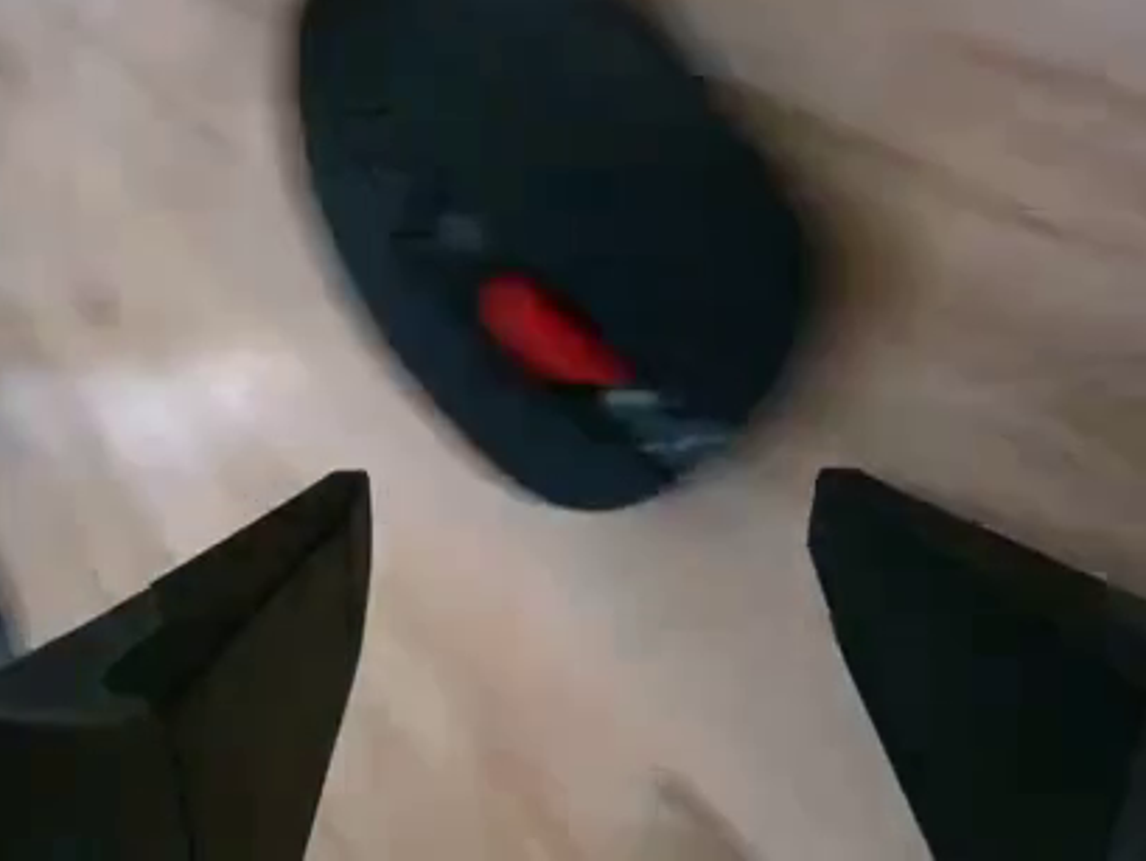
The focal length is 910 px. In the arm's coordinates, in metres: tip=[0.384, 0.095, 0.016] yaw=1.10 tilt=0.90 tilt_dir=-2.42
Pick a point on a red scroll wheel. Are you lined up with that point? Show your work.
Red scroll wheel: at (544, 332)
Spot straight below the gripper: (644, 501)
Offset right in the image ≈ -0.010 m
Offset up in the image ≈ 0.021 m
Image right, in the arm's axes = (cos(yaw), sin(yaw)) = (cos(1.10), sin(1.10)) = (0.454, 0.891)
Image up, in the arm's axes = (-sin(yaw), cos(yaw)) = (-0.891, 0.454)
Move = offset right × image right + offset up × image up = -0.010 × (0.454, 0.891) + 0.021 × (-0.891, 0.454) = (-0.023, 0.001) m
New position = tip + move = (0.384, 0.095) + (-0.023, 0.001) = (0.361, 0.096) m
Length of the move = √((-0.023)² + 0.001²) = 0.023 m
Lined up (within 0.02 m)? 0.023 ≥ 0.02, so no
